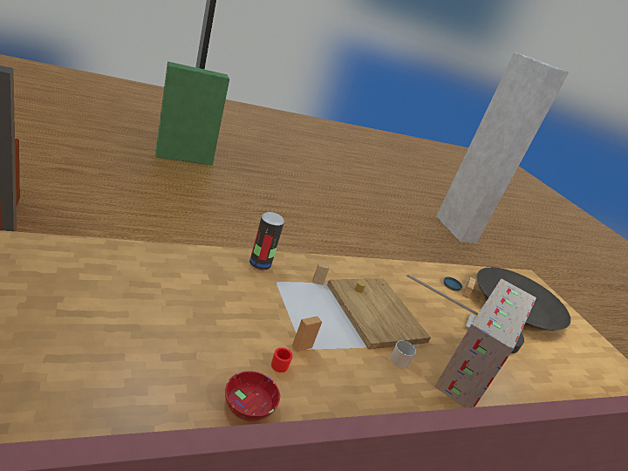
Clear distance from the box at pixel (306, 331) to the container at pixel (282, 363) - 36 mm
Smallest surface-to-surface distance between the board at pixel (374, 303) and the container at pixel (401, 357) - 19 mm
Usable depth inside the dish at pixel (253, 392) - 21 mm
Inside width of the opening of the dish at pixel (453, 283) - 51 mm
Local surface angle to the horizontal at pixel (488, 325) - 0°
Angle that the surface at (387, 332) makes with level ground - 0°
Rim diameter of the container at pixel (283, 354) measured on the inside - 26 mm
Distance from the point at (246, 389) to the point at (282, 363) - 81 mm
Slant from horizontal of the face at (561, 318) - 37°
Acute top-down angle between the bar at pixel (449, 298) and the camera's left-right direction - 31°
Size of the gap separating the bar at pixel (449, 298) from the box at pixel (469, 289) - 46 mm
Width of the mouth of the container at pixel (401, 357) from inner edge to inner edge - 40 mm
